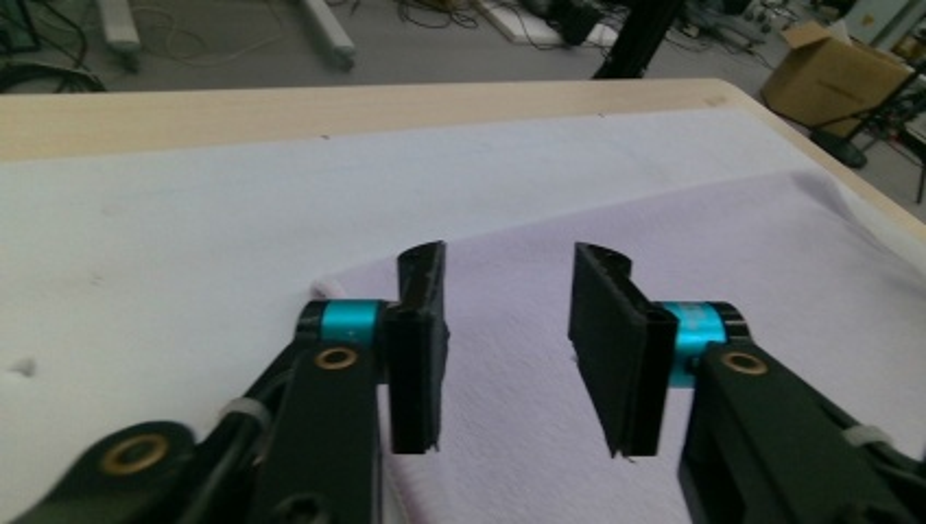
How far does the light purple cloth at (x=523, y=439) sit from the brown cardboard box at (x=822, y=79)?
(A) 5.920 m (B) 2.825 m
(B) 2.825 m
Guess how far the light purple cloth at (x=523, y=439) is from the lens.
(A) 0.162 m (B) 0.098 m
(A) 0.162 m
